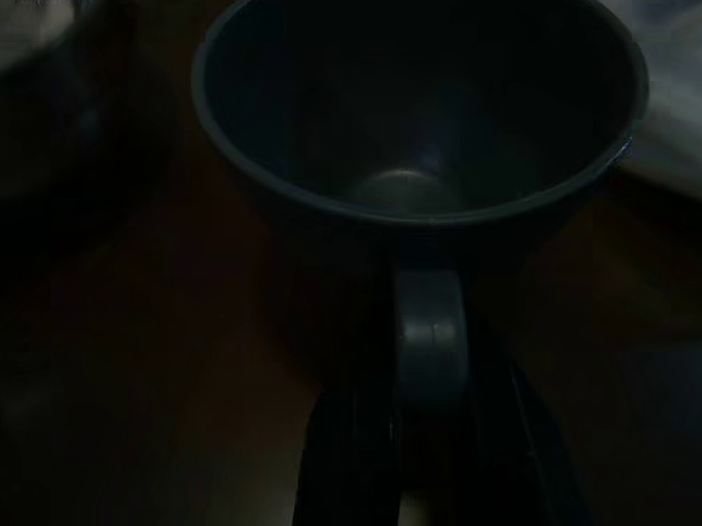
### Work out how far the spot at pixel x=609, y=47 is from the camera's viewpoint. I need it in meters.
roughly 0.107 meters

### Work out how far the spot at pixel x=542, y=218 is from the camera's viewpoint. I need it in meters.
roughly 0.085 meters

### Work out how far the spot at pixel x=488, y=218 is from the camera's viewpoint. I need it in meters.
roughly 0.080 meters

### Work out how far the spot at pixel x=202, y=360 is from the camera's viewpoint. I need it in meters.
roughly 0.162 meters

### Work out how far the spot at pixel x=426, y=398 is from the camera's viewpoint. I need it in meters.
roughly 0.077 meters

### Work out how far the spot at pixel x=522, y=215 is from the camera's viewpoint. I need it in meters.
roughly 0.081 meters

